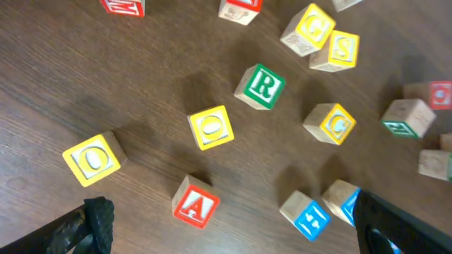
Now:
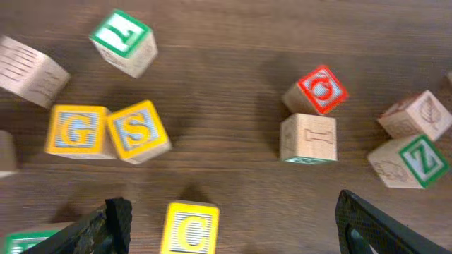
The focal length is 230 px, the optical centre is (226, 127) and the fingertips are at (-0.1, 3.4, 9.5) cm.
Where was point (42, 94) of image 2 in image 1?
out of view
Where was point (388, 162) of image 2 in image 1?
[435, 159]
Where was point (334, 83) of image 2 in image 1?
[449, 96]
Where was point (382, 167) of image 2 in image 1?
[427, 160]
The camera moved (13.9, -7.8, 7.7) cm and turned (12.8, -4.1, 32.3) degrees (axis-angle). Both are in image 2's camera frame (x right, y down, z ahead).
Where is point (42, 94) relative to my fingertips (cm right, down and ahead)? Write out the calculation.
In image 1: out of view, so can't triangulate
Depth by eye ≈ 15.9 cm
Right of the camera ≈ -12.9 cm
Down from the camera ≈ -2.3 cm
Offset = (right, down, depth) − fingertips = (-12.9, -2.3, 15.9) − (-0.1, 3.4, 9.5) = (-12.8, -5.7, 6.4) cm
Between the fingers? no
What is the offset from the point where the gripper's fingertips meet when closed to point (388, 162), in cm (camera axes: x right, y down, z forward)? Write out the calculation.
In image 1: (435, 159)
Lens distortion: small
Corrected for the turn = (435, 159) rotated by (-12.8, 4.1, -32.3) degrees = (464, 82)
Shift in y = 82 − 162 = -80 px
Pixels from centre = 82 − 127 = -45 px
Depth = (focal length × move down − pixels from centre × move ahead) / shift = (230 × (-7.8) − (-45) × 7.7) / (-80) = (-1794 − (-346.5)) / (-80) = -1447.5 / (-80) = 18.1 cm
Right of the camera = (x − centre x) × depth / focal length = (388 − 226) × 18.1 / 230 = 12.7 cm
Down from the camera = (y − centre y) × depth / focal length = (162 − 127) × 18.1 / 230 = 2.8 cm
Offset = (right, down, depth) − fingertips = (12.7, 2.8, 18.1) − (-0.1, 3.4, 9.5) = (12.8, -0.6, 8.6) cm
Between the fingers? no
